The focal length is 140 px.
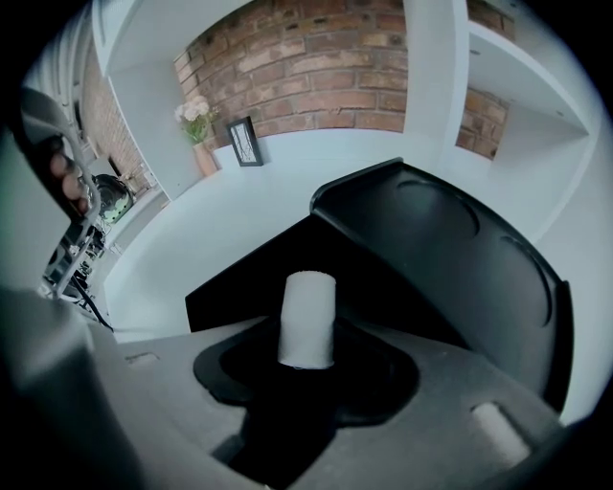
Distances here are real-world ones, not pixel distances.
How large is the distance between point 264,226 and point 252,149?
328 millimetres

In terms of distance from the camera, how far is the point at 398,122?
0.299 metres

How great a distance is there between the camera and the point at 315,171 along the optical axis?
34.2 cm

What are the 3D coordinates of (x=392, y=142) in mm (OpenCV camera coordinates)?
(211, -256, 285)

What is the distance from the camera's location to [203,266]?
0.198m

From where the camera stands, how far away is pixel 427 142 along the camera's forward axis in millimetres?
244

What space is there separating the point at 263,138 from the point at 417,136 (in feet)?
1.408

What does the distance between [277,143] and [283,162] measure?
6.4 cm

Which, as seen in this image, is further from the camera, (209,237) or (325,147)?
(325,147)

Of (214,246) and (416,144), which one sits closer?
(214,246)

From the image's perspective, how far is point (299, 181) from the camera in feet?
1.048

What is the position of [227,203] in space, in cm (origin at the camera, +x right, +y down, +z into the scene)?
(-18.8, -9.8, 30.9)

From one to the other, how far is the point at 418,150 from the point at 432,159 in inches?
1.76

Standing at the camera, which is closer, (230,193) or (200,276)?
(200,276)

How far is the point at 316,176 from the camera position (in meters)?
0.323

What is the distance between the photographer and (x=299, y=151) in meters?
0.393

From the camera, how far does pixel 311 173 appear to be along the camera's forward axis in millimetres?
338

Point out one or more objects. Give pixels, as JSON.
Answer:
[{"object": "brick wall", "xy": [315, 68]}]
